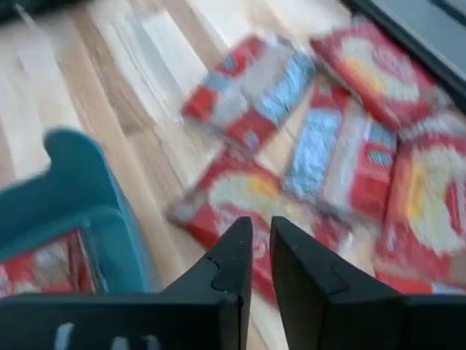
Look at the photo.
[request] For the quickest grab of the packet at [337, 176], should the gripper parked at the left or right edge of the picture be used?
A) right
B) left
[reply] A) right
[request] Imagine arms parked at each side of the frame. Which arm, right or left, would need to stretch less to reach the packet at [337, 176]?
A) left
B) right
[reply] B) right
